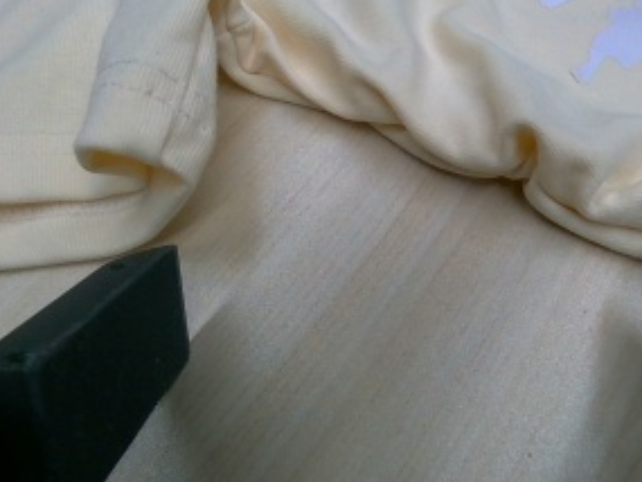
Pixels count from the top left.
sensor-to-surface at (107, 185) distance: 115 millimeters
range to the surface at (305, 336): 100 millimeters
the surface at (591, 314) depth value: 94 millimeters
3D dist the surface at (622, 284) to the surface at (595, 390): 23 millimeters
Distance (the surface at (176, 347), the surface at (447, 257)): 56 millimeters
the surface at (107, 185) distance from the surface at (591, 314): 108 millimeters
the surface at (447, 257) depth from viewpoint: 103 millimeters
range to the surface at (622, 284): 96 millimeters
